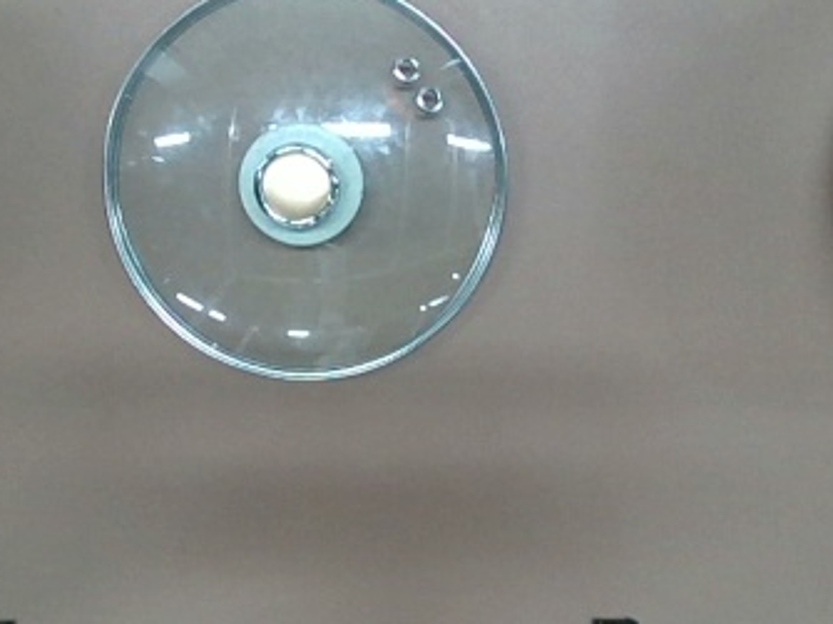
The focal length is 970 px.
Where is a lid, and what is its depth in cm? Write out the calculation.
Location: (307, 142)
Endpoints: (108, 176), (506, 176)
Apparent span = 506 - 108 = 398 px
True span: about 23.9 cm
Depth = focal length * true span / apparent span = 970 * 23.9 / 398 = 58.2 cm
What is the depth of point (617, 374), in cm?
59.2
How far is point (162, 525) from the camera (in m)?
0.61
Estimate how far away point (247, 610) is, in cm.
62.0
